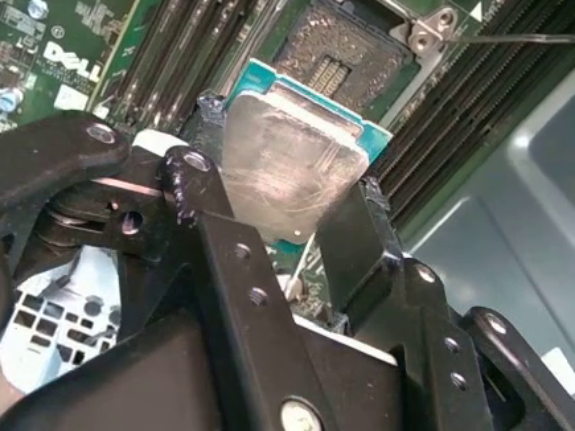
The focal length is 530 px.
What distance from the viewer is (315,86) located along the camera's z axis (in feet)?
0.762

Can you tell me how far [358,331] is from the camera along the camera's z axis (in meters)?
0.118

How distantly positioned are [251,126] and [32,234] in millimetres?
64

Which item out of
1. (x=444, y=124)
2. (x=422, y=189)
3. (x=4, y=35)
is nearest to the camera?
(x=4, y=35)

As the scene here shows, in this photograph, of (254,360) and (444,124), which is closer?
(254,360)

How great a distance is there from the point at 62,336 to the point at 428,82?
0.245 metres

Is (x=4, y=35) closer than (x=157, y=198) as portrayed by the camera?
No

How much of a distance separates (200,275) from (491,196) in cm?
20.2

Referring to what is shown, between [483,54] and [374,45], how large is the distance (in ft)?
0.157

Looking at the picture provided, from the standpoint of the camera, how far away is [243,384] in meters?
0.064

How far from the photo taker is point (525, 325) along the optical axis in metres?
0.206

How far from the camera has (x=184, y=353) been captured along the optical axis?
71 millimetres

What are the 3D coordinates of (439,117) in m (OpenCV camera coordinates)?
(0.069, -0.045, 0.245)

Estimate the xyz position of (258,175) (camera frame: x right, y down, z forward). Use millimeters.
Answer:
(-8, -11, 147)

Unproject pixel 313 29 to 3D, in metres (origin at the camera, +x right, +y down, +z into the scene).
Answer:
(0.011, -0.077, 0.217)

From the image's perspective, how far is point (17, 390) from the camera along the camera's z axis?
6.1 centimetres

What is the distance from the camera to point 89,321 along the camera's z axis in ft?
1.057

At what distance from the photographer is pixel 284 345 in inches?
2.86

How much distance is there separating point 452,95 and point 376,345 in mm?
164

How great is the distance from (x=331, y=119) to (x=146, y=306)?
0.072 m

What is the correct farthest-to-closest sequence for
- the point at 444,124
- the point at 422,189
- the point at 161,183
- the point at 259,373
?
the point at 422,189, the point at 444,124, the point at 161,183, the point at 259,373

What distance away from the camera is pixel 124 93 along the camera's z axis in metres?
0.225

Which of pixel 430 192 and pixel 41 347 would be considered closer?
pixel 430 192
